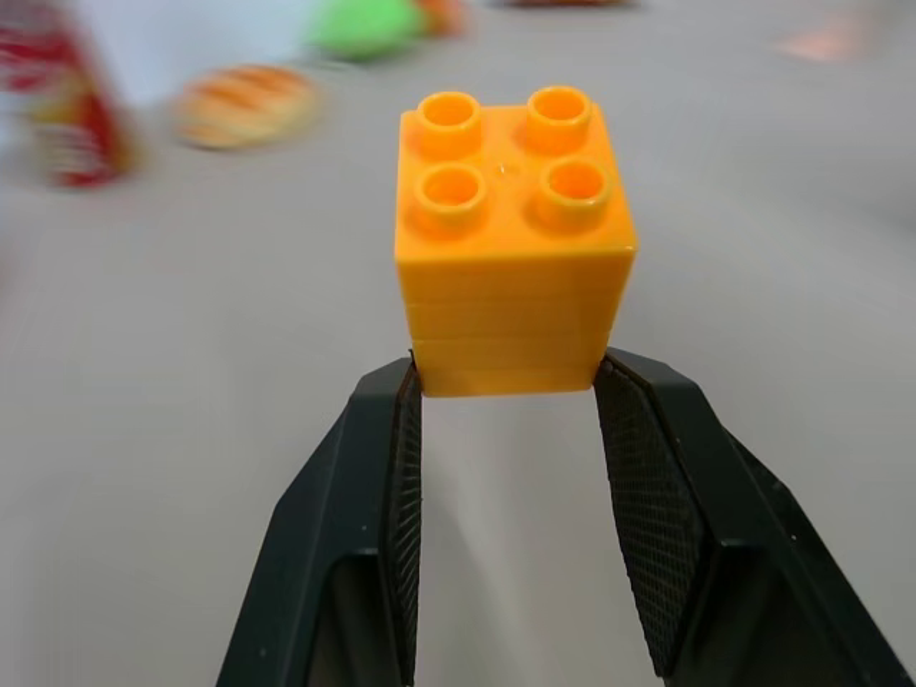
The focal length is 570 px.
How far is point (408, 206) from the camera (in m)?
0.084
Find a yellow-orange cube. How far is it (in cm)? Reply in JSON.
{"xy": [517, 242], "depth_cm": 7.9}
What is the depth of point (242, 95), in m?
0.420
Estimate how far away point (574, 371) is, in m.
0.098
